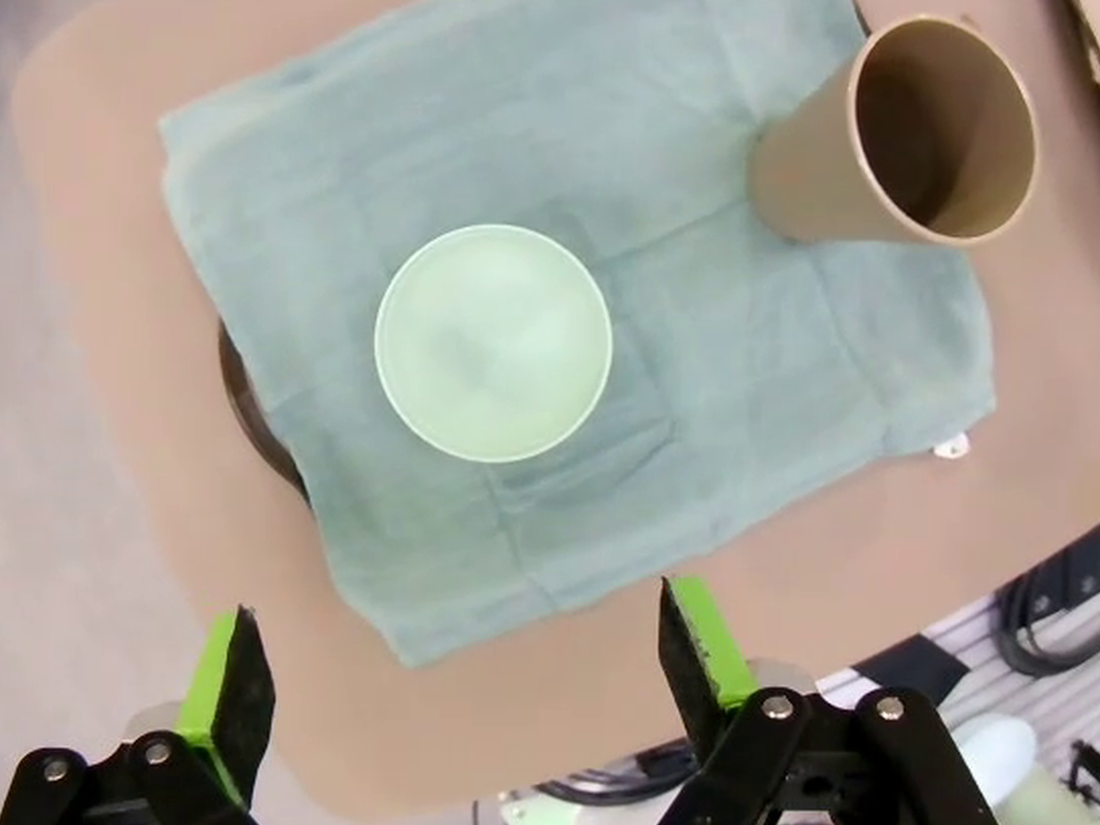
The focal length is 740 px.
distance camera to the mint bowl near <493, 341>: 0.39 meters.
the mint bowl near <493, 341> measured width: 0.12 meters.
